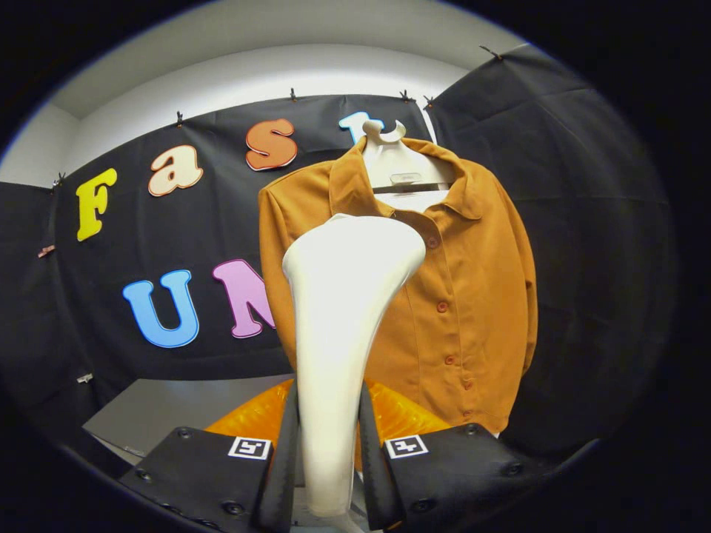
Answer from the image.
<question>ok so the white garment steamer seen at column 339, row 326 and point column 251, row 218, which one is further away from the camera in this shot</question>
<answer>point column 251, row 218</answer>
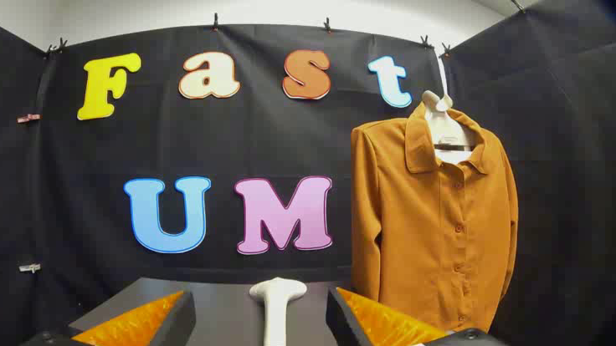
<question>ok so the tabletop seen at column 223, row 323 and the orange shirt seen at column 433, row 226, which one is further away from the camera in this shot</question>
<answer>the orange shirt</answer>
